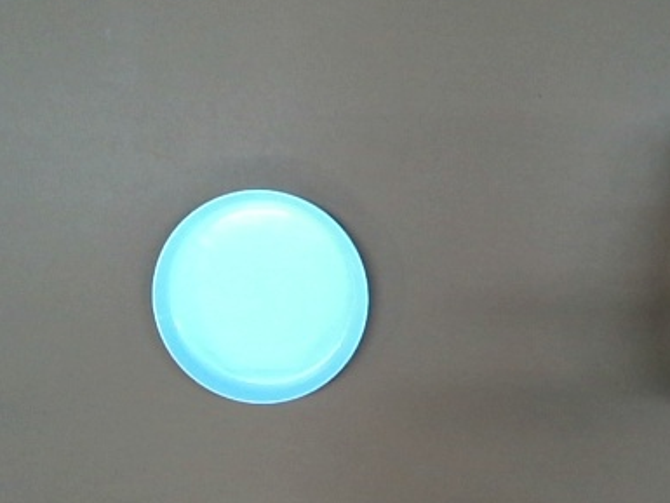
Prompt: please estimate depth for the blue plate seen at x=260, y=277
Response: About 23.3 in.

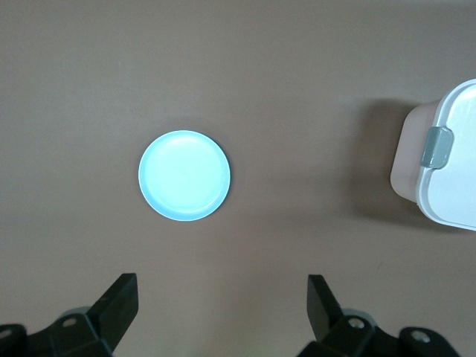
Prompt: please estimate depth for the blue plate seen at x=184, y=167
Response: About 23.5 in.

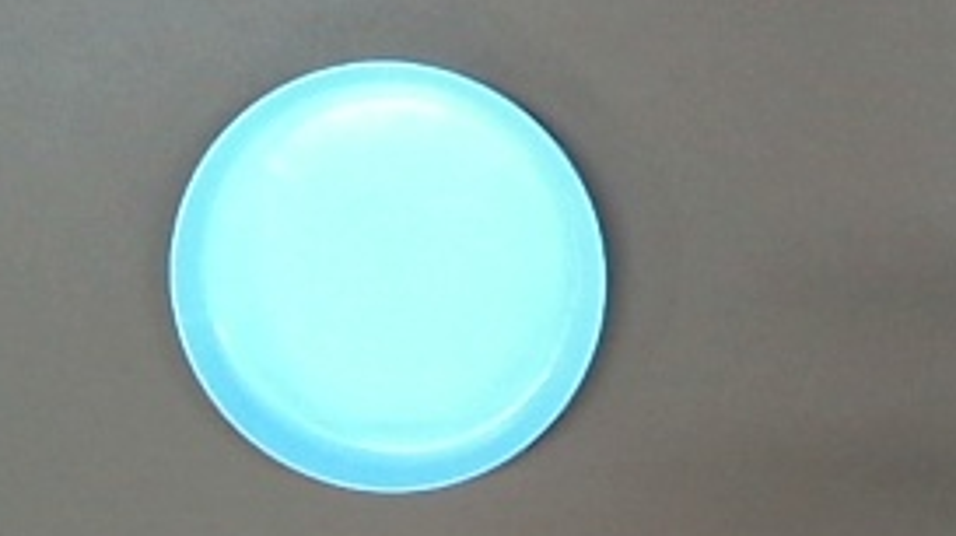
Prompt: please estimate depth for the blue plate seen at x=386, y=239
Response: About 23.3 in.

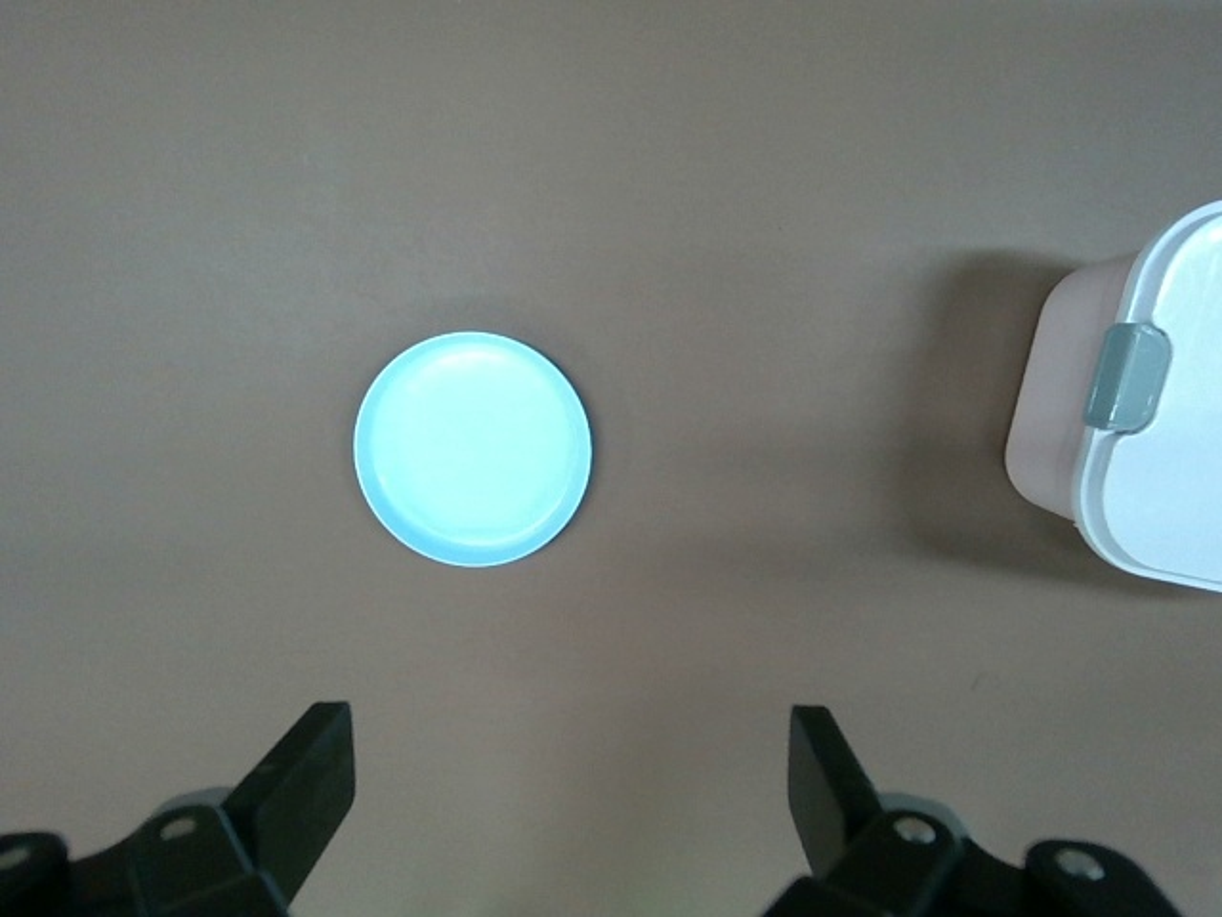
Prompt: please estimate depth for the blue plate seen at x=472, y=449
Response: About 23.4 in.

